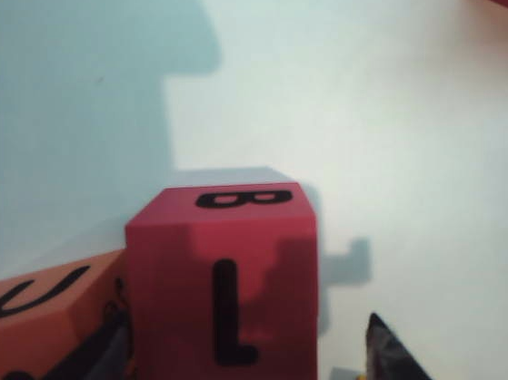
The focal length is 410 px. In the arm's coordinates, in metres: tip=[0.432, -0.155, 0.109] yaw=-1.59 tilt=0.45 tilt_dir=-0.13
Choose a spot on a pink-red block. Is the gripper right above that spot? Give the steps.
Pink-red block: pixel (224, 284)
Where the gripper would land: (250, 300)
Offset right in the picture ≈ -0.006 m
Offset up in the picture ≈ 0.004 m
Picture right, in the arm's axes = (cos(yaw), sin(yaw)) = (cos(-1.59), sin(-1.59)) = (-0.019, -1.000)
Picture up, in the arm's axes = (-sin(yaw), cos(yaw)) = (1.000, -0.019)
Move = offset right × picture right + offset up × picture up = -0.006 × (-0.019, -1.000) + 0.004 × (1.000, -0.019) = (0.004, 0.006) m
Goal = tip + move = (0.432, -0.155) + (0.004, 0.006) = (0.436, -0.149) m
Distance to move = √(0.004² + 0.006²) = 0.007 m
Lined up (within 0.02 m)? 0.007 < 0.02, so yes
